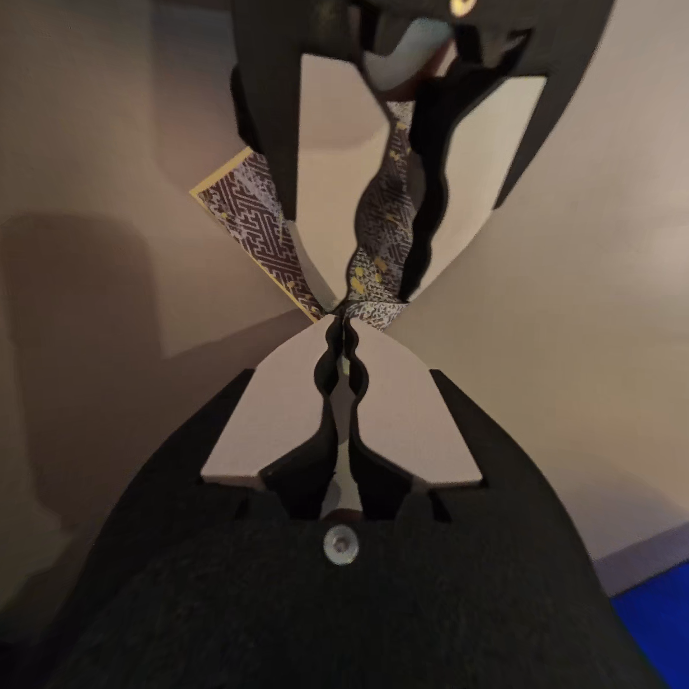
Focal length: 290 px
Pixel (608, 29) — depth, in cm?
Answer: 19.5 cm, roughly.
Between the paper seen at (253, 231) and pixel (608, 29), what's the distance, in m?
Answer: Close to 0.278 m.
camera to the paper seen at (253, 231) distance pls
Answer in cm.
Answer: About 13.9 cm.
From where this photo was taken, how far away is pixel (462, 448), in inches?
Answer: It's 2.8 in away.
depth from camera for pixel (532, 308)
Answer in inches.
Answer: About 7.2 in from the camera.
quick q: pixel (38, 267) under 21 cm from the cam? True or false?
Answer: True.
